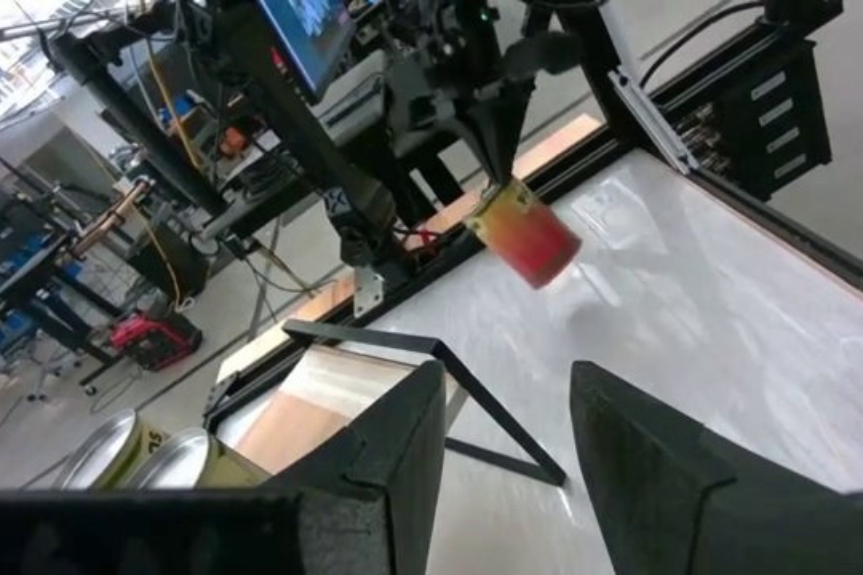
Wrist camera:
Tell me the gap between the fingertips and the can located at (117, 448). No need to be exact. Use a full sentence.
The distance from the fingertips to the can located at (117, 448) is 29 centimetres.
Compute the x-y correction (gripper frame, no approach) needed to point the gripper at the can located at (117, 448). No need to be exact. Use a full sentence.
The alignment correction needed for the can located at (117, 448) in the tool frame is 21 centimetres left and 13 centimetres down.
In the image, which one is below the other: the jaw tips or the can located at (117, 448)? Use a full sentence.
The can located at (117, 448) appears below the jaw tips in the image.
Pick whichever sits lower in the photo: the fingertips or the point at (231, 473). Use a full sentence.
In the photo, the point at (231, 473) appears lower than the fingertips.
